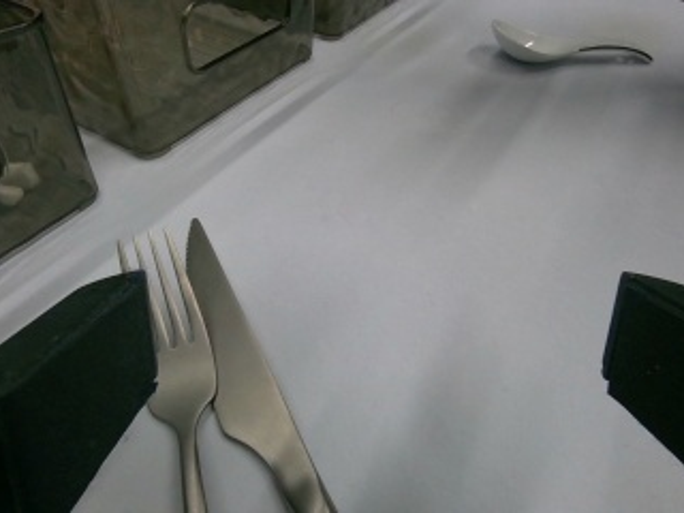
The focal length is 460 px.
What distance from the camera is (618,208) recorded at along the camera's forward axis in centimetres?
23.1

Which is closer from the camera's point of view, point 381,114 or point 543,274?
point 543,274

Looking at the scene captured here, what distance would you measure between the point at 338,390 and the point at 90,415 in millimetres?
97

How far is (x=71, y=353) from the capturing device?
62mm

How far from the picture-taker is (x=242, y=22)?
0.906 feet

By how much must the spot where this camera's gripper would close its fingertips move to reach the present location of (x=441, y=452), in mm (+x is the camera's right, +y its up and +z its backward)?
(22, -54, -31)

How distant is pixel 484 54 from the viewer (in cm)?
33.7

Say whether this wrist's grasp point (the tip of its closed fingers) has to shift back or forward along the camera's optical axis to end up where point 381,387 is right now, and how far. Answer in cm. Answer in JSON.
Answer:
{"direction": "forward", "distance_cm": 4.3}

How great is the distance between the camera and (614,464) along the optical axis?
0.145 m

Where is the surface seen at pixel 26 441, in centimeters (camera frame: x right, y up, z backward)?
(-3.8, -2.2, -5.4)

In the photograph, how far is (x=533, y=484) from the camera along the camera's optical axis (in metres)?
0.139

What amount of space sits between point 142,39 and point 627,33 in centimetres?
39.0

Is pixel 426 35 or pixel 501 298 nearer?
pixel 501 298

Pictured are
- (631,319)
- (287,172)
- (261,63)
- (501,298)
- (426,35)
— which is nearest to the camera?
(631,319)

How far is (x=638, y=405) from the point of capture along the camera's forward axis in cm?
7.4

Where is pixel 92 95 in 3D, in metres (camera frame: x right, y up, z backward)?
(-0.116, 0.075, -0.212)

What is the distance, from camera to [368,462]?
139mm

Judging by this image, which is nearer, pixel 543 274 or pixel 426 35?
pixel 543 274

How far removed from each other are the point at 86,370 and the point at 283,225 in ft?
0.467

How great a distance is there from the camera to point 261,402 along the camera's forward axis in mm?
148

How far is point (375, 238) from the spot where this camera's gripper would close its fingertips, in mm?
92

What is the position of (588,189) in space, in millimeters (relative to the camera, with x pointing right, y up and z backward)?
(127, 35, -239)

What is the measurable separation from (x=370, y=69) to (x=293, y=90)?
0.197 feet

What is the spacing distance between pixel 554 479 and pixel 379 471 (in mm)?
53

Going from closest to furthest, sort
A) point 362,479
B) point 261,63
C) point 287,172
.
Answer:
point 362,479 < point 287,172 < point 261,63

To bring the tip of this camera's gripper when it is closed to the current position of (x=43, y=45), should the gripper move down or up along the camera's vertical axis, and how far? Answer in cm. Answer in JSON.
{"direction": "up", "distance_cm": 7.9}

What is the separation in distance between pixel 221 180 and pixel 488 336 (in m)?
0.138
